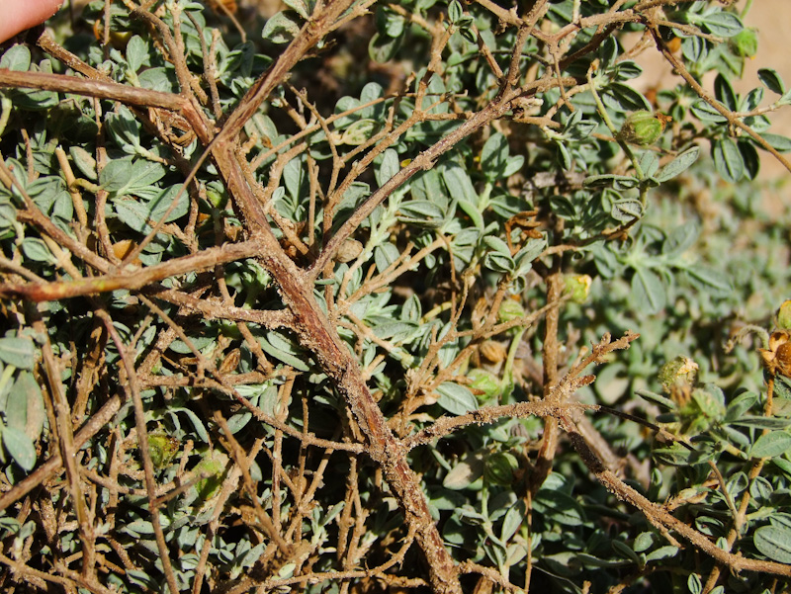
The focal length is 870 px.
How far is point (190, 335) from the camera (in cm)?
19.0
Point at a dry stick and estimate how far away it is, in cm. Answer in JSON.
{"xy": [66, 446], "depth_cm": 17.3}
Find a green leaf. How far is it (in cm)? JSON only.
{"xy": [26, 406], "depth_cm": 17.4}
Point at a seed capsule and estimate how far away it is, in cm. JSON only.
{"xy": [643, 127], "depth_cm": 19.8}
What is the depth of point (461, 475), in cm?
21.2
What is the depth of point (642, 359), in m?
0.267
